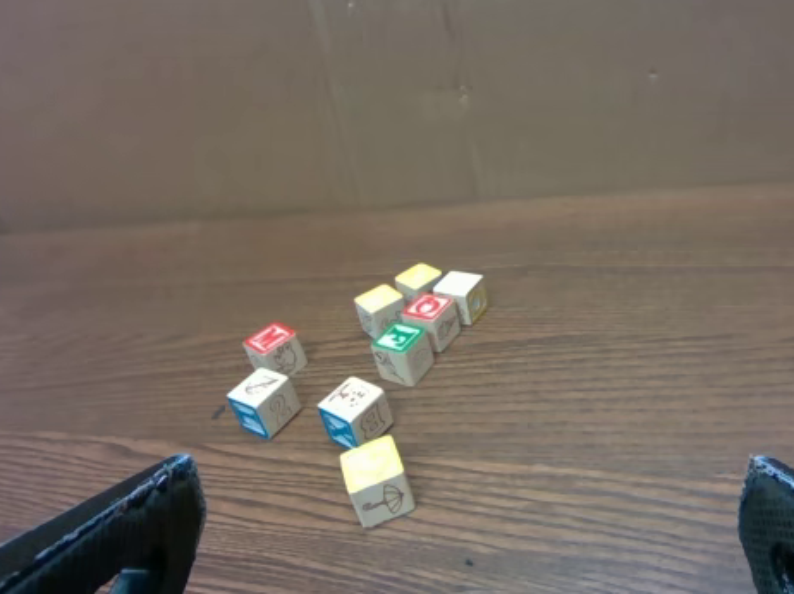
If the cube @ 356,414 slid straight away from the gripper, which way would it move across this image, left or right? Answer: left
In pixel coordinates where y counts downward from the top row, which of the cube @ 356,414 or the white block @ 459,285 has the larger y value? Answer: the cube
